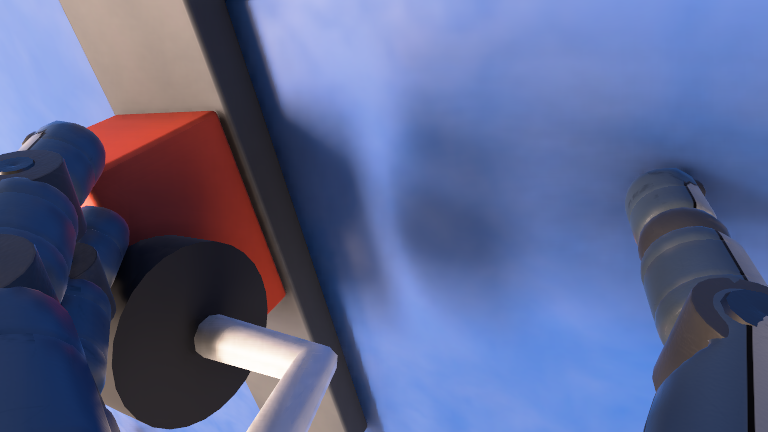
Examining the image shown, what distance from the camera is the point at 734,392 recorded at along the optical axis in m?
0.064

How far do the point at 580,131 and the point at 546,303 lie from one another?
68 millimetres

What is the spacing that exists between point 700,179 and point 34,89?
312 millimetres

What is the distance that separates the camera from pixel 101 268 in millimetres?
108

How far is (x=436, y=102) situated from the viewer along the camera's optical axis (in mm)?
155

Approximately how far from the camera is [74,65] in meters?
0.236

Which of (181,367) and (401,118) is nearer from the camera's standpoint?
(181,367)

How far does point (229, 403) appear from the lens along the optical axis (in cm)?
36.9

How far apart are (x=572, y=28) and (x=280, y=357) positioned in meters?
0.111

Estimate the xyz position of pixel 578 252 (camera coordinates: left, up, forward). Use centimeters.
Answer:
(-6.4, -1.2, 15.9)

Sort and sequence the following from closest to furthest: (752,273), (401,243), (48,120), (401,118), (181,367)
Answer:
(752,273)
(181,367)
(401,118)
(401,243)
(48,120)

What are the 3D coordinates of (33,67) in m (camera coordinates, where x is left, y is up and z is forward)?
(0.183, 0.078, 0.254)

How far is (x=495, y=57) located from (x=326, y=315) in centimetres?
15.1

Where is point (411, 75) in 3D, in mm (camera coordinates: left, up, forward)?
(-9, 45, 154)

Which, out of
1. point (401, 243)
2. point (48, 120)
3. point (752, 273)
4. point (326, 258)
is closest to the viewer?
point (752, 273)

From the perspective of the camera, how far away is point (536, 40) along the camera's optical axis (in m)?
0.131

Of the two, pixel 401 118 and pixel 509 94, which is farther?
pixel 401 118

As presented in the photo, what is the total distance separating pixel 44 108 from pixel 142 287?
0.212 m

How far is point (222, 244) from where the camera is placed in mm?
141

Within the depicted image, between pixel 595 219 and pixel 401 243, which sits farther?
pixel 401 243

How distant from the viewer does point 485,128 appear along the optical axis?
0.498 feet

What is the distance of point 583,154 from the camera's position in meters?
0.142

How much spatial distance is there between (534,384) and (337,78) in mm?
145
